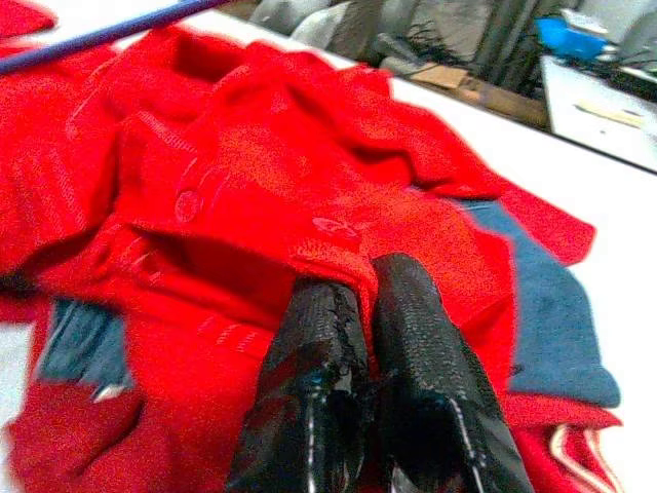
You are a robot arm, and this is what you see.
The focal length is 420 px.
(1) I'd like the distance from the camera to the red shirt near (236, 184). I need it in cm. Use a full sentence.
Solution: The estimated depth of the red shirt near (236, 184) from the camera is 11.5 cm.
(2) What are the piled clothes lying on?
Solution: A white tabletop
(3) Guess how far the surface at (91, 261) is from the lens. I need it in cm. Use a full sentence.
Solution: The image puts the surface at (91, 261) at a depth of 15.6 cm.
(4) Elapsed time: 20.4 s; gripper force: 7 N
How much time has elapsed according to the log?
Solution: The elapsed time is 20.4 s.
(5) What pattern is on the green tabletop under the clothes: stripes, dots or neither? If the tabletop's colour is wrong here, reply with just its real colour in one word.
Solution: White
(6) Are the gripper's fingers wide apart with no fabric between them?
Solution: No, they're pinching fabric
